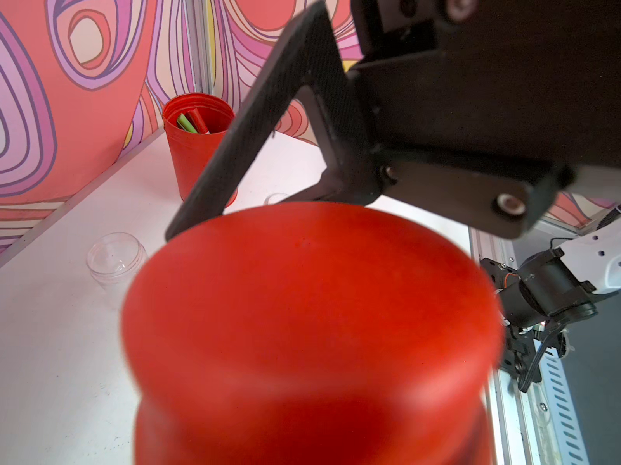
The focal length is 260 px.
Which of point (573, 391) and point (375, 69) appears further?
point (573, 391)

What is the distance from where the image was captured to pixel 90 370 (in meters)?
0.30

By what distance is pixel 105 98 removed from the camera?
44.4cm

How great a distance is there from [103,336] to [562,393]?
65.6 centimetres

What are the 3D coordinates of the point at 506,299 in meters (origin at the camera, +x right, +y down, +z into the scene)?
(0.314, 0.101, 0.445)

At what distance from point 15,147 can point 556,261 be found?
2.523ft

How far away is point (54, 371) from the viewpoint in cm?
28.9

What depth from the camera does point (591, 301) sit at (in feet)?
1.20

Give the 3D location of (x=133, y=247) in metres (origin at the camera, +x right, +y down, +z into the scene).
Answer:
(-0.197, 0.015, 0.277)

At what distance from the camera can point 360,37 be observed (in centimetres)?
8.7

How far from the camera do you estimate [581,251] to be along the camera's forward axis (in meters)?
0.35

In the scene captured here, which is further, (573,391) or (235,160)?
(573,391)

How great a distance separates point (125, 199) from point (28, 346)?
0.780 ft

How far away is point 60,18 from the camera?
0.35 metres

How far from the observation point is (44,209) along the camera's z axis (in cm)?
40.3

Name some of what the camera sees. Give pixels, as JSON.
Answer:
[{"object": "red jar", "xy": [306, 321]}, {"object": "open clear jar", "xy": [117, 258]}]

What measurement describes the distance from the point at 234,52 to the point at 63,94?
0.38 m

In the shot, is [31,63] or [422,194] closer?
[422,194]
